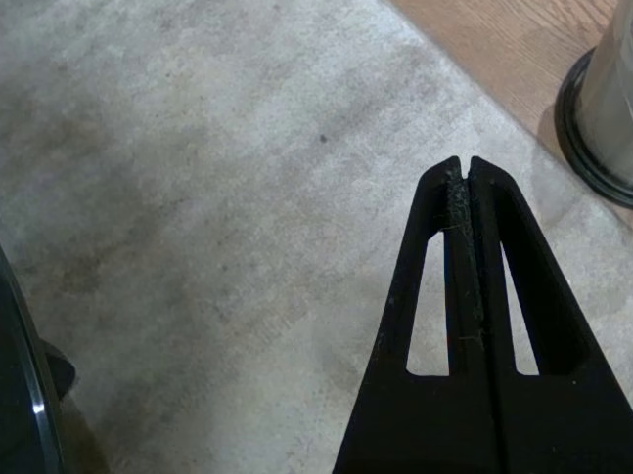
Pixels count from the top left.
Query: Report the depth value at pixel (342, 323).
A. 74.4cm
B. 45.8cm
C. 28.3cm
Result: A. 74.4cm
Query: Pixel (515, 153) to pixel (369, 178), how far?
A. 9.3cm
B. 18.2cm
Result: B. 18.2cm
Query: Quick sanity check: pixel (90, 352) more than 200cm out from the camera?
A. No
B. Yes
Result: A. No
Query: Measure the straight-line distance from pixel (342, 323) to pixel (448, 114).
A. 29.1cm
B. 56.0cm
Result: A. 29.1cm
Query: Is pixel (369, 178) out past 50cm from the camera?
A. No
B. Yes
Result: B. Yes
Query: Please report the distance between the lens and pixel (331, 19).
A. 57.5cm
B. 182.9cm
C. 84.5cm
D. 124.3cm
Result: C. 84.5cm
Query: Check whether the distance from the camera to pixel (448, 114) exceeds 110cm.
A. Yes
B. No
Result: B. No
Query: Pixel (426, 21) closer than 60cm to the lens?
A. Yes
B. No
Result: B. No
